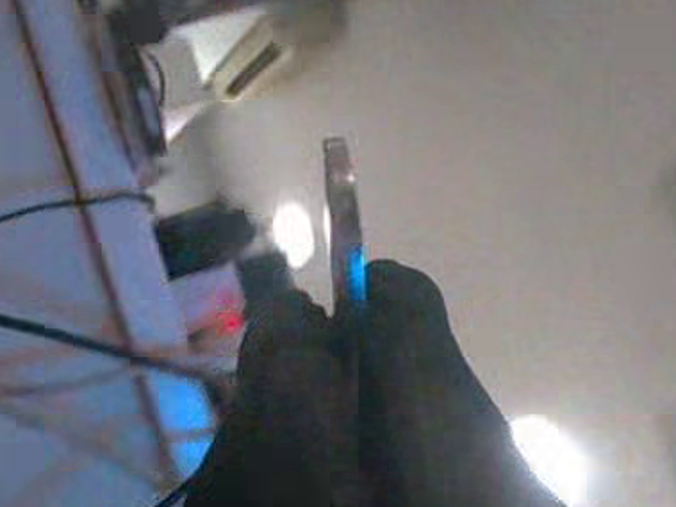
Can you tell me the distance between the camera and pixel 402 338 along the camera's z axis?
7.9 cm

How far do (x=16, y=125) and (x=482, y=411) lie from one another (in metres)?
0.448

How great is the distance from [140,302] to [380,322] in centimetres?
41.4

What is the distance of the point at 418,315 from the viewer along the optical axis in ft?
0.274

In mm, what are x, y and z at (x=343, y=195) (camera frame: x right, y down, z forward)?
(0, -7, 93)

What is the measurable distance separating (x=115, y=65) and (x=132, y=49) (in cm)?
1.5

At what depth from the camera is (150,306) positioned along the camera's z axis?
0.476 m

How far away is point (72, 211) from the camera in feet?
1.507

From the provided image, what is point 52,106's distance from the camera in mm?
447

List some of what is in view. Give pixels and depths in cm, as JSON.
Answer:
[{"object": "utensil", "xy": [338, 209], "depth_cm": 9.3}]

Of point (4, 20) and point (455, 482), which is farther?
point (4, 20)

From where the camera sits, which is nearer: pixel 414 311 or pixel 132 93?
pixel 414 311

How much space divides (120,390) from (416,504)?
444 millimetres

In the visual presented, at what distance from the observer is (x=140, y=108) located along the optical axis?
42.6cm

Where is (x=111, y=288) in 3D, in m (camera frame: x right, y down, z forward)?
(-0.153, 0.024, 0.469)

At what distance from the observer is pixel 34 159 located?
0.450 meters

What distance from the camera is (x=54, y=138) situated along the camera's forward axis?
455mm
